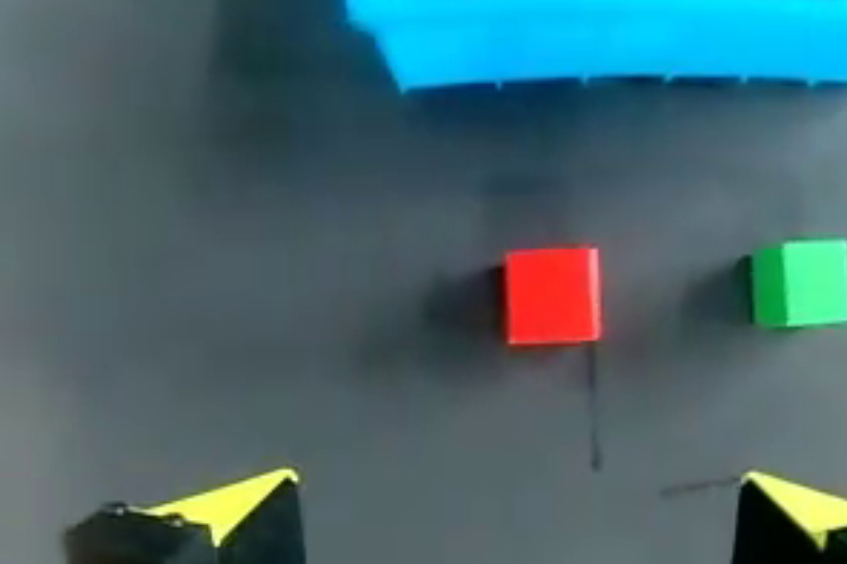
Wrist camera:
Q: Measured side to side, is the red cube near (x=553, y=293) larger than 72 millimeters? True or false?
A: false
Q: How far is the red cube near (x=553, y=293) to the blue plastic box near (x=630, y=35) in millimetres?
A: 91
